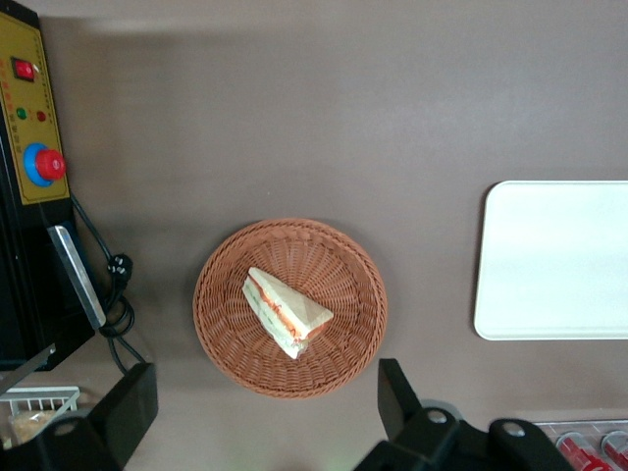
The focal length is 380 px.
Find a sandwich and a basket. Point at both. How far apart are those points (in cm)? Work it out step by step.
Sandwich: pixel (285, 311), depth ~ 52.6 cm
Basket: pixel (221, 335), depth ~ 60.9 cm
Offset in the image plane ~ 12.2 cm
Depth offset = 60.9 - 52.6 = 8.3 cm
Straight-line distance = sqrt(offset in the image plane**2 + depth offset**2) = sqrt(12.2**2 + 8.3**2) = 14.8 cm
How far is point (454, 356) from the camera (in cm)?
65.3
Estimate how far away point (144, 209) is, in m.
0.594
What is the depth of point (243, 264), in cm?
59.9
